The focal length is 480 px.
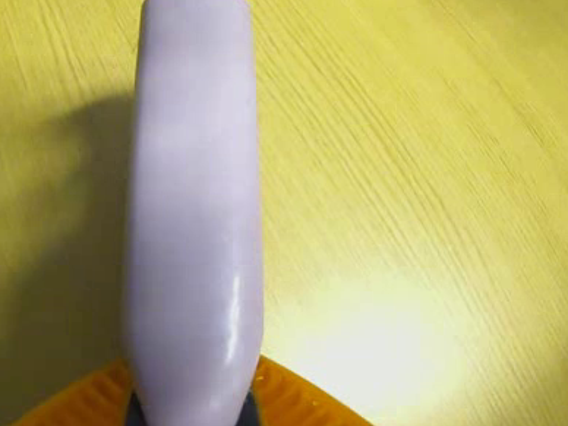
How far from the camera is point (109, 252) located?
0.20 metres

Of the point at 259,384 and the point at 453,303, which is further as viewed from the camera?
the point at 453,303

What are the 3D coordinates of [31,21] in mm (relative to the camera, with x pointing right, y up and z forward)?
(-140, 121, 214)

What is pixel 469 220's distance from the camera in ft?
0.81

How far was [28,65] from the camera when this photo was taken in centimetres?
20.7

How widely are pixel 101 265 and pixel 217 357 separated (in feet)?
0.37

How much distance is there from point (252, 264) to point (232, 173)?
0.03 m

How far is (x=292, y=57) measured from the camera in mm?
248

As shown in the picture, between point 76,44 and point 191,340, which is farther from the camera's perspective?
point 76,44

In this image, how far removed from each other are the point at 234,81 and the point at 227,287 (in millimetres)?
62

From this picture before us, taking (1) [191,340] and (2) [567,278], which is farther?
(2) [567,278]

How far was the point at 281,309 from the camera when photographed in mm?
209

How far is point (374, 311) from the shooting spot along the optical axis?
0.22 m

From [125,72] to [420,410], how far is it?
0.25 m

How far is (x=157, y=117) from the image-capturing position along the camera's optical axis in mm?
114

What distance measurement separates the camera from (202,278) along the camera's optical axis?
4.15 inches

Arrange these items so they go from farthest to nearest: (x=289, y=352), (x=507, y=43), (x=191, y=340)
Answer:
(x=507, y=43), (x=289, y=352), (x=191, y=340)

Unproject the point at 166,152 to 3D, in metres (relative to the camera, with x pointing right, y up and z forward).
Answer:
(-0.029, 0.017, 0.112)

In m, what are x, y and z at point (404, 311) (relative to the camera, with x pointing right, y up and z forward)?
(0.061, -0.056, 0.223)

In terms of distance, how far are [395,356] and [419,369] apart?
1.7 centimetres

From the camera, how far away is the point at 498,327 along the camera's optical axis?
23.4cm

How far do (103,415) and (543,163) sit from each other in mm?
291

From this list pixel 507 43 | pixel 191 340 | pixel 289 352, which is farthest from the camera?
pixel 507 43
